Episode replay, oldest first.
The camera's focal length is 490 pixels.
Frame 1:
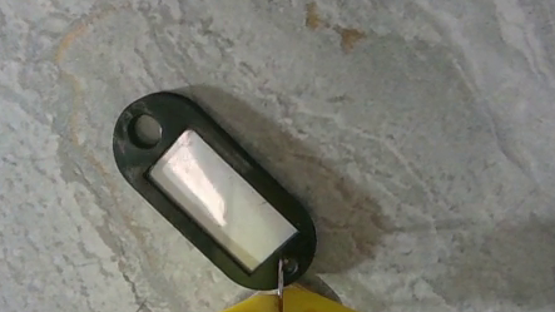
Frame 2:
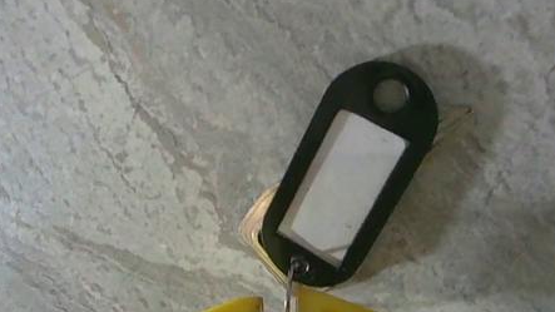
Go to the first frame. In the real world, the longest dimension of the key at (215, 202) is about 4.9 cm.
